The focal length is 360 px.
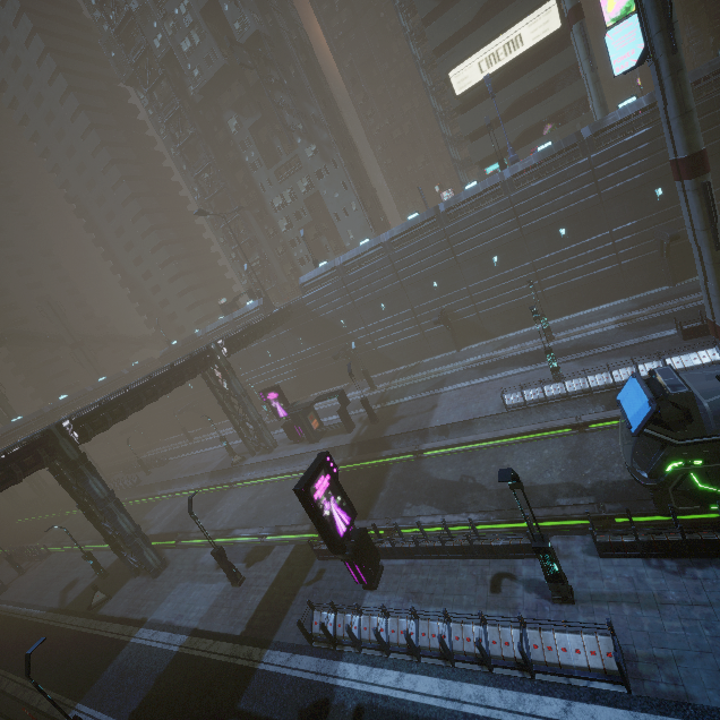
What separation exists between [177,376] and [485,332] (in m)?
28.8

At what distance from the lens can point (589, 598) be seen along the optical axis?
11.6 m

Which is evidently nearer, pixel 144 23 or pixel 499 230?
pixel 499 230

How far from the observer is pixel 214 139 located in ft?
177

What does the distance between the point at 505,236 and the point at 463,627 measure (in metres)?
30.1

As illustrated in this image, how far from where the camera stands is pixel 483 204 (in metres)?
32.4

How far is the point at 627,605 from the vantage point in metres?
11.0

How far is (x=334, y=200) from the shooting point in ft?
168

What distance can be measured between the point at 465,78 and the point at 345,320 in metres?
28.1

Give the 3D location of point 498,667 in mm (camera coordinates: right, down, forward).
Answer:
(4194, 9292, 10966)

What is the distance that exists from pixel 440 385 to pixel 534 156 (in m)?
20.5

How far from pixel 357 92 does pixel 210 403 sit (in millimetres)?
61341

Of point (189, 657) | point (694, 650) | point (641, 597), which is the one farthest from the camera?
point (189, 657)

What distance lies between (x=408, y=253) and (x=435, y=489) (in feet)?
77.1

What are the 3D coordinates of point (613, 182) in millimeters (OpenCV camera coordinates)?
(19647, -13757, 28183)

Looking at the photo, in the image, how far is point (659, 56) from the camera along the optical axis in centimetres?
1618

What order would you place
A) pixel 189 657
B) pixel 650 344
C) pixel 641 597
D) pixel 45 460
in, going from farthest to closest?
pixel 650 344 → pixel 45 460 → pixel 189 657 → pixel 641 597

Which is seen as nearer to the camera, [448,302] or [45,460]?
[45,460]

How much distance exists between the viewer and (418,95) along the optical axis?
62.2 m

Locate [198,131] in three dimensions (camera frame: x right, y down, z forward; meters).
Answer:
(-23.29, -32.94, 52.24)

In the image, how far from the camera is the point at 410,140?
65212 mm

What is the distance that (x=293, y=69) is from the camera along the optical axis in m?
46.2
